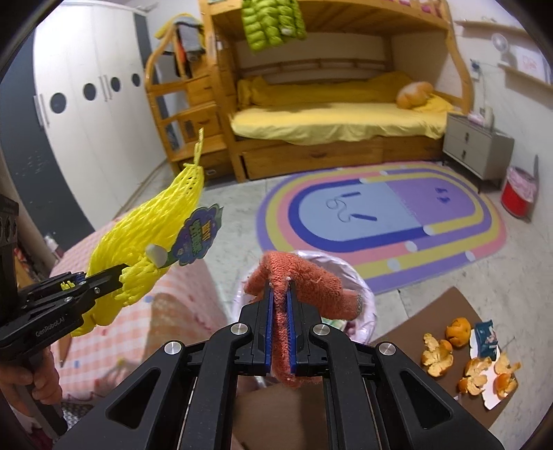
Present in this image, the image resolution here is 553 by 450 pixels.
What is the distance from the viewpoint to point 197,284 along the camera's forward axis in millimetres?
419

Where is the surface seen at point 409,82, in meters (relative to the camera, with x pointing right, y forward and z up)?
(1.415, 1.548, 1.662)

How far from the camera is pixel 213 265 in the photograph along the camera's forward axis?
87.2 centimetres

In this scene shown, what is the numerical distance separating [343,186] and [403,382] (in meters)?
1.20

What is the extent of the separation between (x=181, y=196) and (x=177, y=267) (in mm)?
254

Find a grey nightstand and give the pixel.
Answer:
[476, 148]

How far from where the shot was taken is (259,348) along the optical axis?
71mm

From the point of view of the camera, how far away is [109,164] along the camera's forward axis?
1242 millimetres

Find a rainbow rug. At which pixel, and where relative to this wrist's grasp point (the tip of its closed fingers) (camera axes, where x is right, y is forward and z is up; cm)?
[380,215], offset (47.9, 80.3, 13.2)

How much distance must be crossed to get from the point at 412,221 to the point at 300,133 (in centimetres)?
78.1

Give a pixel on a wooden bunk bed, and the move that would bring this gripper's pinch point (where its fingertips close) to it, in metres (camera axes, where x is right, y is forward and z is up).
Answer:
[328, 121], offset (0.296, 0.997, 0.718)

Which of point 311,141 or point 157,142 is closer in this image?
point 311,141

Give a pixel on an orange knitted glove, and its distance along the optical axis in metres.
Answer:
[304, 287], 0.130 metres

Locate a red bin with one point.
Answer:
(514,197)

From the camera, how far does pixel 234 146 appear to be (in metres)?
1.22

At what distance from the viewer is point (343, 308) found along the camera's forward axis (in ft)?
0.49

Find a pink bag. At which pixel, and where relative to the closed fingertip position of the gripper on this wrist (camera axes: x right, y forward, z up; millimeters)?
[363, 287], offset (162, 253, -64)

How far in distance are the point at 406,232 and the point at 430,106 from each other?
135.1 centimetres

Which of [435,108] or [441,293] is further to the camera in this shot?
[435,108]

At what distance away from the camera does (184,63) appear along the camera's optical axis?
4.562 ft

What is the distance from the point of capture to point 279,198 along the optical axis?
116.1cm

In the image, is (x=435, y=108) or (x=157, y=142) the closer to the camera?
(x=435, y=108)

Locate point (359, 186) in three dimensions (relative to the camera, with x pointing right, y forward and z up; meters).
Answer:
(0.459, 1.132, 0.277)
